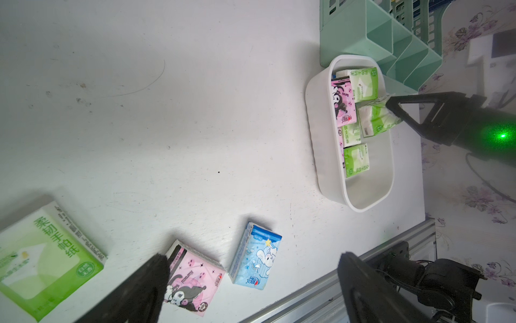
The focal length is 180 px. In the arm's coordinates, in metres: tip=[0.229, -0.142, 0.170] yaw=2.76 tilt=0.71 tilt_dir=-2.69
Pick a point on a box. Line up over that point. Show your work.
Box: at (318, 134)
Where the gripper would land: (193, 205)
Gap right in the picture ≈ 0.202 m
Gap up in the picture ≈ 0.098 m
Picture right, in the arm's axes = (cos(yaw), sin(yaw)) = (cos(2.76), sin(2.76)) = (-0.928, 0.372)
Picture up, in the arm's axes = (-sin(yaw), cos(yaw)) = (-0.372, -0.928)
Move = gap right × picture right + gap up × picture up = 0.202 × (-0.928, 0.372) + 0.098 × (-0.372, -0.928) = (-0.224, -0.016) m
Goal = tip + move = (0.229, -0.142) + (-0.224, -0.016) = (0.005, -0.158) m
Distance to move = √((-0.224)² + (-0.016)²) = 0.225 m
Already lined up (within 0.02 m)? 0.225 ≥ 0.02, so no
